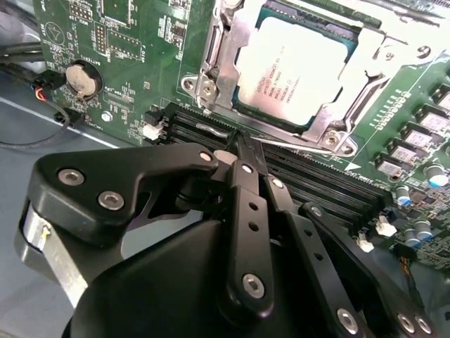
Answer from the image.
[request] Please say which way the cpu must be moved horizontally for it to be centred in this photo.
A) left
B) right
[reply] A) left
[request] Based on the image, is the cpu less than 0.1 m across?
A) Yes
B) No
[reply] A) Yes
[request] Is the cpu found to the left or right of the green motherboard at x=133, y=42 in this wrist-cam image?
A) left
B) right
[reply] B) right
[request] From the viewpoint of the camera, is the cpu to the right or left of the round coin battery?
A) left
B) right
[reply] B) right
